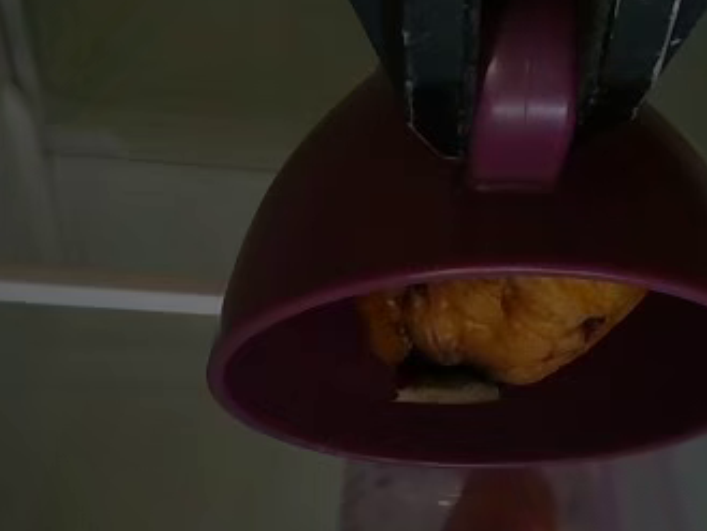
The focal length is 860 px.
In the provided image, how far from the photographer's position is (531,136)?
0.290 feet

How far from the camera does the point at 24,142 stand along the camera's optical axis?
1.609 feet

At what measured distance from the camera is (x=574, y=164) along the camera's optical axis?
0.103 metres

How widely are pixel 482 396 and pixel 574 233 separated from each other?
79 millimetres

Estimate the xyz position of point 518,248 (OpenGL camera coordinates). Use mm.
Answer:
(19, 2, -95)

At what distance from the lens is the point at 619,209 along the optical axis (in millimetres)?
102

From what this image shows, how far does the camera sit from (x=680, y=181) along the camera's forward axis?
0.114 meters

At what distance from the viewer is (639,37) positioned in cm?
7.6

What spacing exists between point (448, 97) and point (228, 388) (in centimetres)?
9.0

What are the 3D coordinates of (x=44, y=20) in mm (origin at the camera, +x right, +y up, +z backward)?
(-162, 130, -464)

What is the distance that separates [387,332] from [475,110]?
0.087m

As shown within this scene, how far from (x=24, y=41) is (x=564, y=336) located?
0.397m

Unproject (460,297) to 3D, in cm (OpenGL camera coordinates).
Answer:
(1.9, -0.6, -14.9)

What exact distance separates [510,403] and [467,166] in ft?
0.341

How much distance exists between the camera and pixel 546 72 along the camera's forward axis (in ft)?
0.275

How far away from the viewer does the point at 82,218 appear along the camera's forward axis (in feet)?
1.744

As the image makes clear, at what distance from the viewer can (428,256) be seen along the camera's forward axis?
0.098 m
